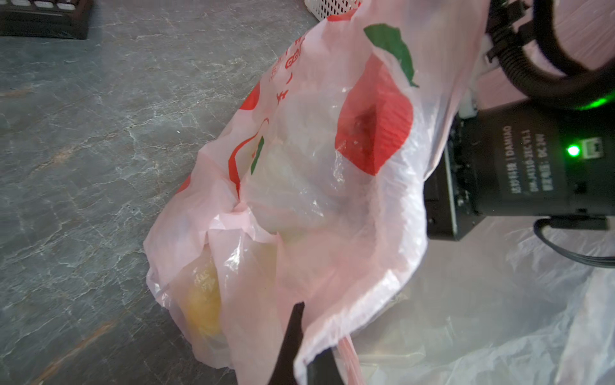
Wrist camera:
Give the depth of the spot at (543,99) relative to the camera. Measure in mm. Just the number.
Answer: 96
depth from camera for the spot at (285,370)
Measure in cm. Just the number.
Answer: 6.2
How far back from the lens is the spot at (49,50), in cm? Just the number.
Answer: 27.4
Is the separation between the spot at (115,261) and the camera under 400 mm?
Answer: yes
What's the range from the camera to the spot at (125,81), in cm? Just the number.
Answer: 28.1
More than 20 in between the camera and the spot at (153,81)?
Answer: no
